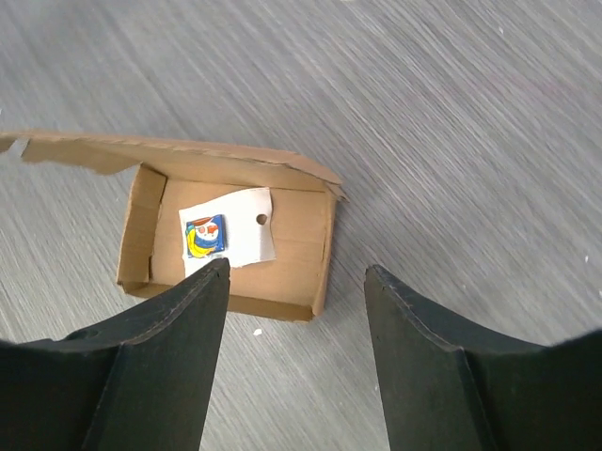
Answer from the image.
What is the depth gap between the gripper fingertips and the cardboard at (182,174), along the approach direction only? Answer in a sentence.
The gripper's remaining advance to be level with the cardboard is 0.10 m.
Along the approach axis only, how far from the fingertips to the small white packet? Answer in a sentence.
Moving straight along its axis, the tool tip reaches the level of the small white packet after 0.08 m.
Is the small white packet on the gripper's right or left side? Answer in a sentence.
To grasp the small white packet, the jaws have to slide left.
Which way is the cardboard from the fingertips, left or right, and how far? Answer in a sentence.
The arm's lateral step to align the jaws with the cardboard is 0.08 m to the left.
